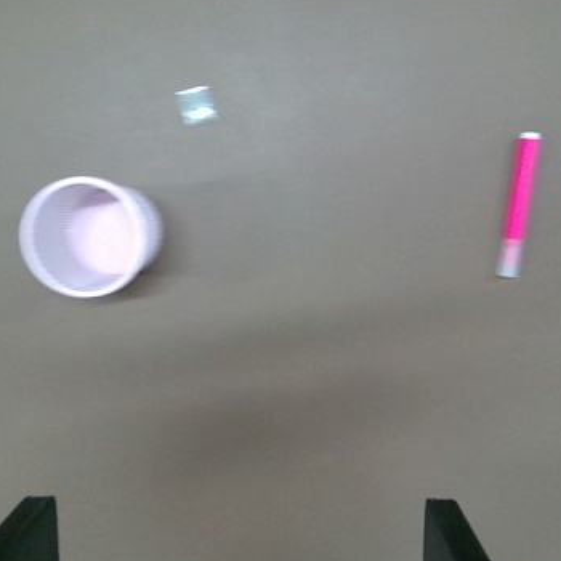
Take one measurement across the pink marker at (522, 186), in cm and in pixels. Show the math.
True size ≈ 13.2 cm
Edges: (508, 276), (531, 132)
Size in the image = √((531 - 508)² + (276 - 132)²) = 146 px
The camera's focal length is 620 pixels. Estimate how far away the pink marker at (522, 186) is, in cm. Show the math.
Depth = focal length × true size / size in the image = 620 × 13.2 / 146 = 56.1 cm
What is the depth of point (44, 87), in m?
0.536
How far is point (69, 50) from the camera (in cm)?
53.3
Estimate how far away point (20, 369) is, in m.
0.567
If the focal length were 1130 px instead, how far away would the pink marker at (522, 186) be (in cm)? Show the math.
Depth = focal length × true size / size in the image = 1130 × 13.2 / 146 = 102.2 cm
